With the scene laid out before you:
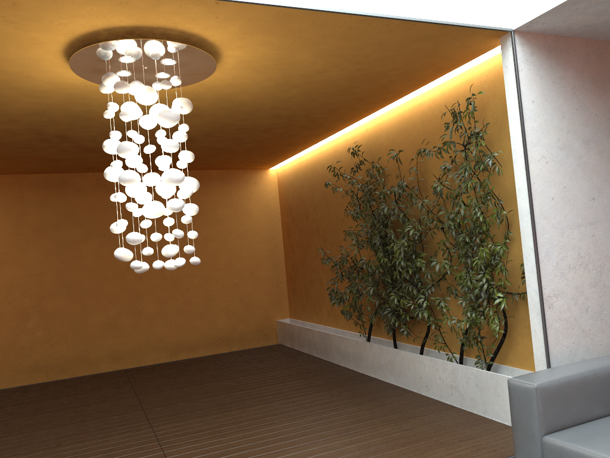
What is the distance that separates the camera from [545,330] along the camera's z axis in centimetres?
378

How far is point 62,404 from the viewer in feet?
20.2

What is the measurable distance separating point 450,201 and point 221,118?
2511 millimetres

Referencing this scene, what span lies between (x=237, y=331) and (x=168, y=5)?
6.44m

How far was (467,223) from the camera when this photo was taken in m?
4.83

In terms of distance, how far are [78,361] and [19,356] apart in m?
0.78

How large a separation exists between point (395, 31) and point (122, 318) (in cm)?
616

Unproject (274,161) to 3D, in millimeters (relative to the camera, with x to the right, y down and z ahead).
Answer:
(-482, -1082, 8456)

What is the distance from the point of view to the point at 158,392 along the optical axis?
628 centimetres

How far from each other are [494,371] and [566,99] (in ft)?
7.66

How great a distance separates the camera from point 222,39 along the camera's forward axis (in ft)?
11.7

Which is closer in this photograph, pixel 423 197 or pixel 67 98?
pixel 67 98

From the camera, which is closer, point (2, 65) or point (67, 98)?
point (2, 65)

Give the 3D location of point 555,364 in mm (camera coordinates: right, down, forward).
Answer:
(1805, 976, 3806)

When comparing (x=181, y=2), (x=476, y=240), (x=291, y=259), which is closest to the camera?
(x=181, y=2)

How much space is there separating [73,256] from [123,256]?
4.88m

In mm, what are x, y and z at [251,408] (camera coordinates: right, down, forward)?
(-540, 1792, 5288)

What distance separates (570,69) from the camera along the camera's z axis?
4.09 m

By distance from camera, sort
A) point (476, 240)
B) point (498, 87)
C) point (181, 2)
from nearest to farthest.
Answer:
point (181, 2), point (498, 87), point (476, 240)

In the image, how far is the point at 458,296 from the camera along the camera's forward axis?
483 cm

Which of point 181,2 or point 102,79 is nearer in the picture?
point 181,2

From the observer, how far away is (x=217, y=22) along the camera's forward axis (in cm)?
331

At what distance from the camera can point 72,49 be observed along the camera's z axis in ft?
11.6
